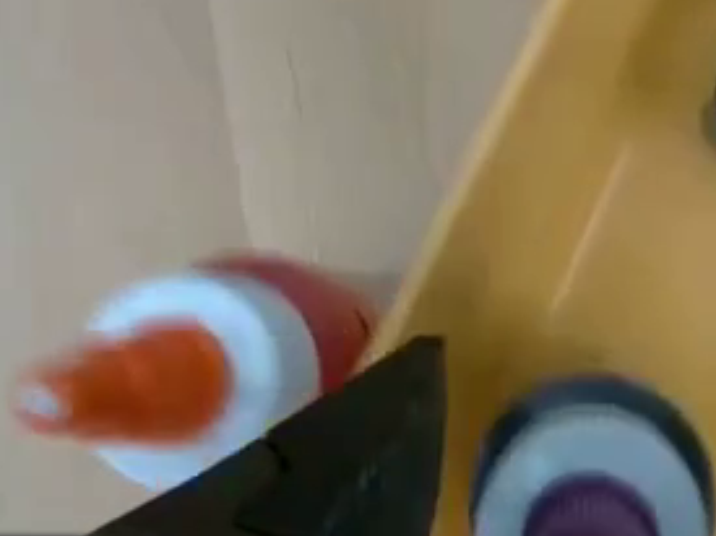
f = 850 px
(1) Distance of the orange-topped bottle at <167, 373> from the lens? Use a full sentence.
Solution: The orange-topped bottle at <167, 373> lies at roughly 0.107 m from the camera.
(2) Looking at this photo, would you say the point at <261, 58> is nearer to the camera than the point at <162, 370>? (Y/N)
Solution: N.
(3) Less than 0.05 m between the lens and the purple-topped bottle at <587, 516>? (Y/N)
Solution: N.
